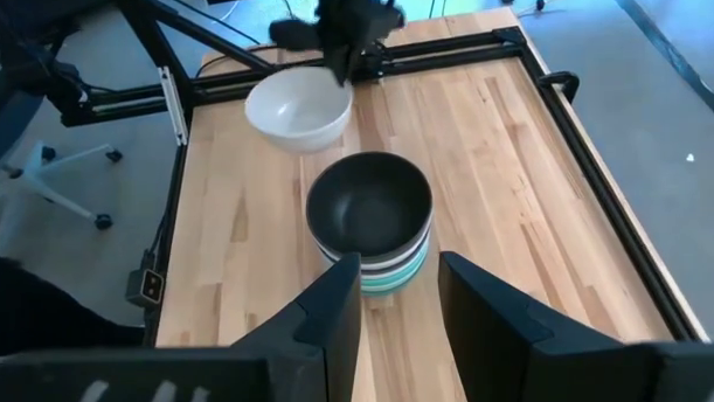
does pixel [624, 34] sit further than 400 cm away from the lens
(Y/N)
N
Determine the distance from pixel [624, 34] to pixel [56, 221].
311.8 cm
Distance of pixel [191, 338] from the lens?
57.7 cm
From the camera, how far is pixel [341, 344]?
7.0 cm
Tell me how far into the scene pixel [75, 245] sits, measured from the camera.
171.1 cm
Of pixel [56, 221] and pixel [401, 314], which is a longer way from the camera?
pixel [56, 221]
